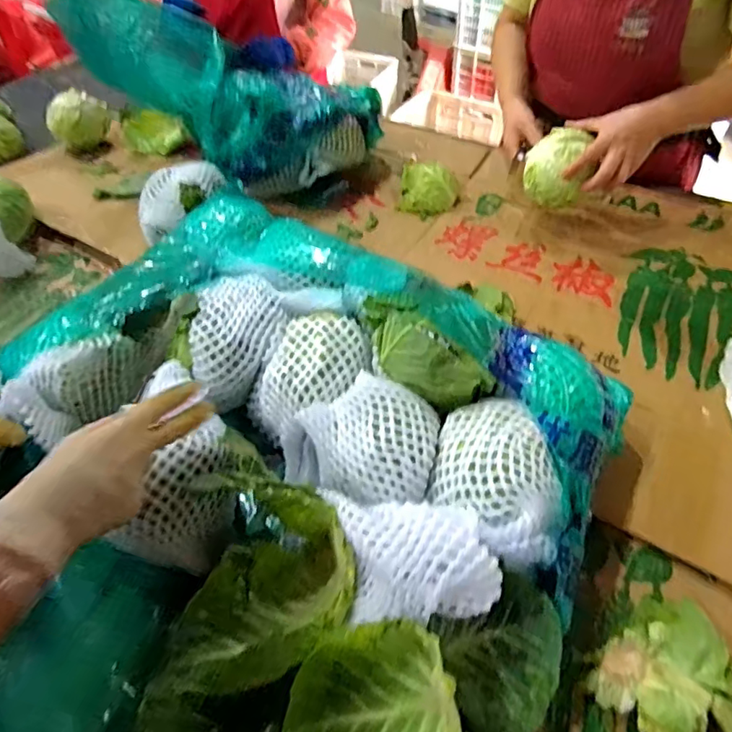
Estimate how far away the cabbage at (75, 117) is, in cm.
114.5
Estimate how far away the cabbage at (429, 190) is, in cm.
96.9
